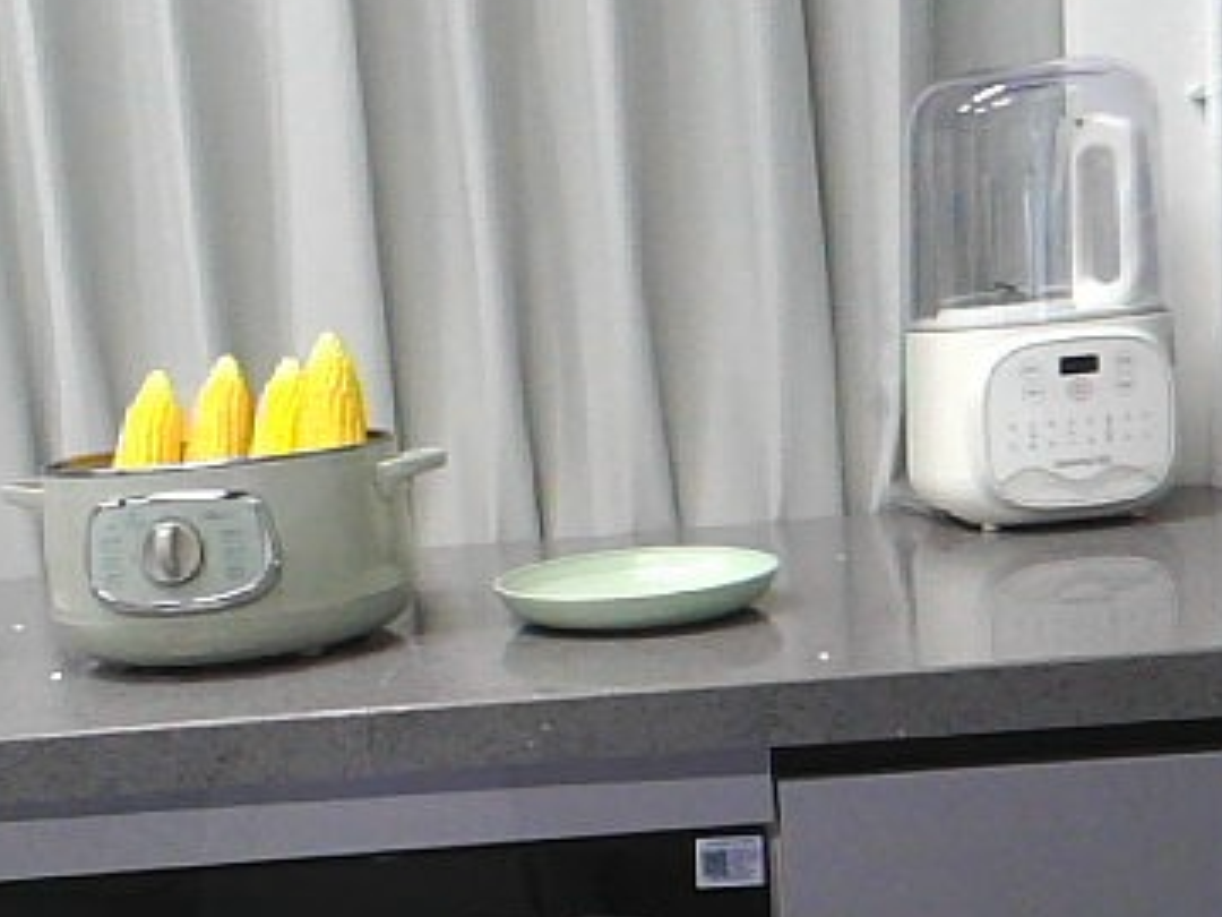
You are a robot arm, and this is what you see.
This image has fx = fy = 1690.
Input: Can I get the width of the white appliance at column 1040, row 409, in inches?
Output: approx. 8.4 inches
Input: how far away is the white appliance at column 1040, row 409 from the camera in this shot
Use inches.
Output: approx. 52.3 inches
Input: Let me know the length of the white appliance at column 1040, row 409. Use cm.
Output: approx. 36.2 centimeters
